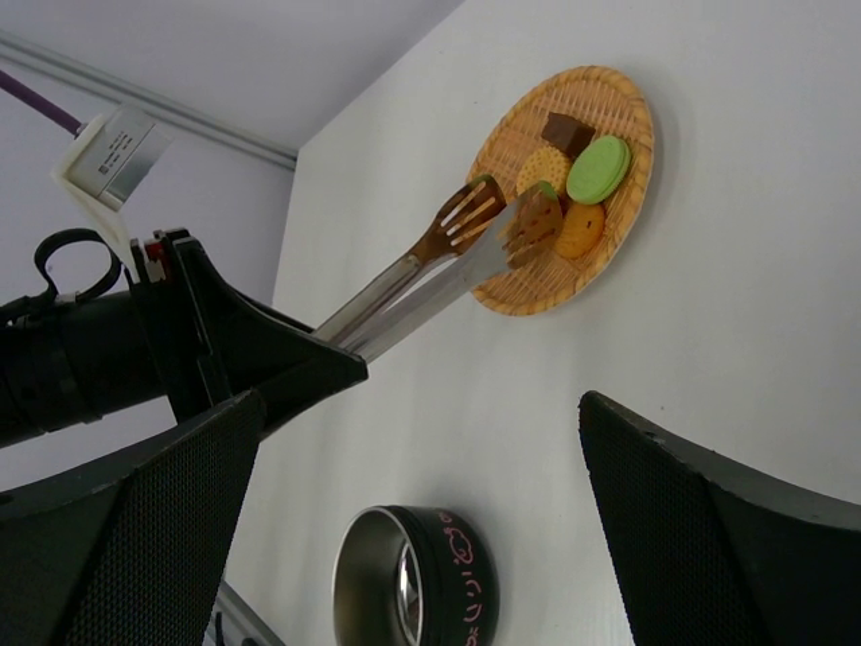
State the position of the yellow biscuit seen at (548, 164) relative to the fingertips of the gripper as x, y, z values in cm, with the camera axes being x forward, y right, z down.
(22.2, 8.7, -13.5)
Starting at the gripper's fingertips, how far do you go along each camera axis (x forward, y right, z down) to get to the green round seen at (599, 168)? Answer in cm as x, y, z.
(17.7, 10.8, -11.9)
